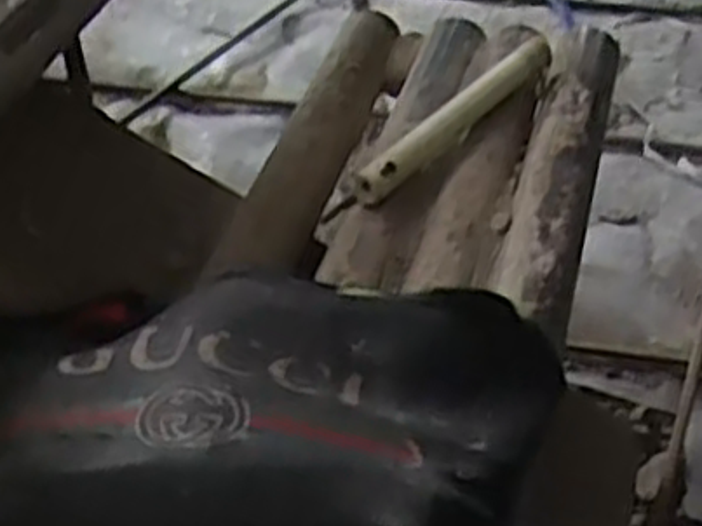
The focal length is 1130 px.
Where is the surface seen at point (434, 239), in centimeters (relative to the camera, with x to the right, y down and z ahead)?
(4.7, -1.3, 63.6)

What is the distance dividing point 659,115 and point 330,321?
0.704m

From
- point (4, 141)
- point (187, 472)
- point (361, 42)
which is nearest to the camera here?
point (187, 472)

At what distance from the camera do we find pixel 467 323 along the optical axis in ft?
1.629

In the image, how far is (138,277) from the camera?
25.95 inches

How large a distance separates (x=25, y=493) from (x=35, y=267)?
8.88 inches

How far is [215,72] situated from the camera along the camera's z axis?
1.246m

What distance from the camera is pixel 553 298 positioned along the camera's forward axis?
58.8 centimetres

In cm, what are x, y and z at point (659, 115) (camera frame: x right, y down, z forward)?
(30.6, -14.6, 110.5)

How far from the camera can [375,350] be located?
1.602 feet

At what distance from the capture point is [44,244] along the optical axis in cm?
64.0

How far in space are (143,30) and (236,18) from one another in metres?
0.107

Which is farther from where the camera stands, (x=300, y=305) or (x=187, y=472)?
(x=300, y=305)

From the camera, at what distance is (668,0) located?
127.7 cm

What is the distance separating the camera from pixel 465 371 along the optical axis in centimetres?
49.4

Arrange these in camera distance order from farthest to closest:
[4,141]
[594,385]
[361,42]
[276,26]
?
[276,26] > [594,385] > [361,42] > [4,141]

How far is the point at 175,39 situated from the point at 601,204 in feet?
1.820

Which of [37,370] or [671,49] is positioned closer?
[37,370]

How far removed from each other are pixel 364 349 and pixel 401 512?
0.102 metres

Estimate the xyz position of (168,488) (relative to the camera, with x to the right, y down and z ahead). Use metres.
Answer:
(-0.067, 0.083, 0.418)

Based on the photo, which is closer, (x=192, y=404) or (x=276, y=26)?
(x=192, y=404)

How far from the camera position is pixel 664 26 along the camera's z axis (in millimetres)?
1211

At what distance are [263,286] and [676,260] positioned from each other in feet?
1.832
